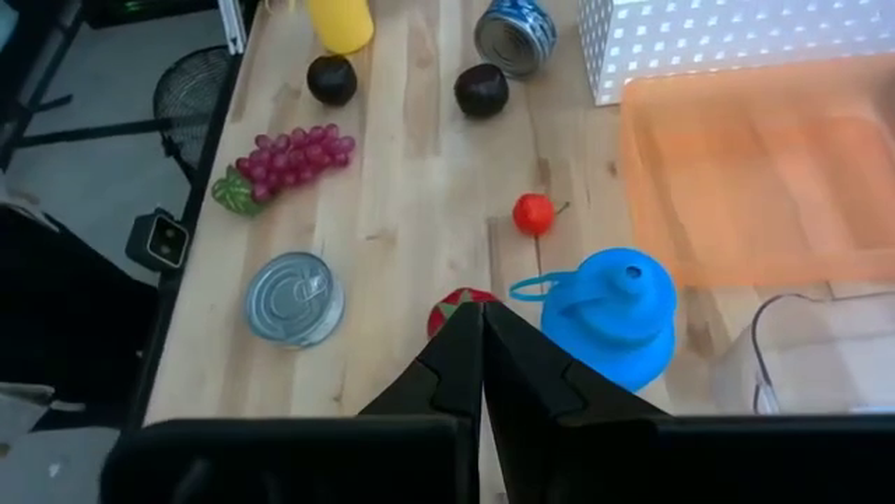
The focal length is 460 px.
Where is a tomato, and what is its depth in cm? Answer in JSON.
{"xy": [533, 210], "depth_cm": 40.3}
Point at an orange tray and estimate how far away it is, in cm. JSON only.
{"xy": [760, 160], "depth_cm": 42.8}
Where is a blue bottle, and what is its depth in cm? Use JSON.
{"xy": [610, 301], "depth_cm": 20.4}
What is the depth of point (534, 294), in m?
0.400
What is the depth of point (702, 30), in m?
0.402
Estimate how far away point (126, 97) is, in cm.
199.4
